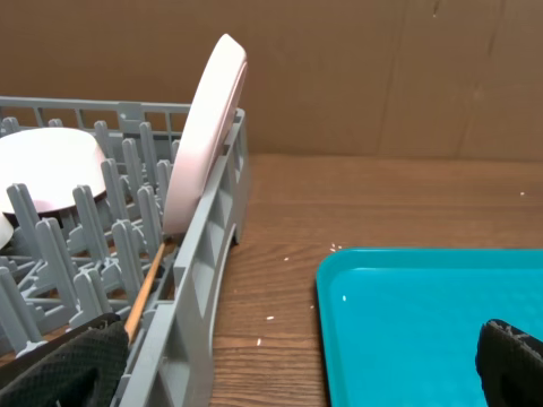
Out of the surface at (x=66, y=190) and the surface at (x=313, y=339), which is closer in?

The surface at (x=313, y=339)

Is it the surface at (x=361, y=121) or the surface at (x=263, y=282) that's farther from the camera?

The surface at (x=361, y=121)

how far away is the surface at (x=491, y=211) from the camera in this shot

46.0cm

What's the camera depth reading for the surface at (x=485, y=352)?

8.8cm

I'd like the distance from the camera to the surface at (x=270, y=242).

40.6cm

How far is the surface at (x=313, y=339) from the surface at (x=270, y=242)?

13.6cm

